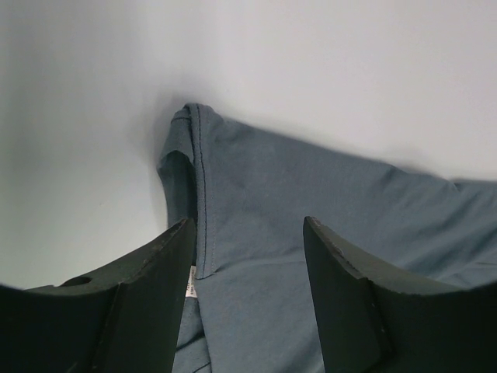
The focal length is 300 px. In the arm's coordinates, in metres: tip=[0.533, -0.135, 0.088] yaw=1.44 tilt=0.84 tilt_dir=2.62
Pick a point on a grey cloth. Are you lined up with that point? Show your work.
Grey cloth: pixel (249, 183)
Where the gripper would land if it went straight down: (218, 203)
Offset right in the image ≈ 0.026 m
Offset up in the image ≈ 0.011 m
Image right, in the arm's axes = (cos(yaw), sin(yaw)) = (cos(1.44), sin(1.44)) = (0.130, 0.991)
Image up, in the arm's axes = (-sin(yaw), cos(yaw)) = (-0.991, 0.130)
Move = offset right × image right + offset up × image up = 0.026 × (0.130, 0.991) + 0.011 × (-0.991, 0.130) = (-0.008, 0.027) m
Target = tip + move = (0.533, -0.135) + (-0.008, 0.027) = (0.525, -0.108) m
Distance to move = √((-0.008)² + 0.027²) = 0.028 m
Lined up (within 0.02 m)? 0.028 ≥ 0.02, so no
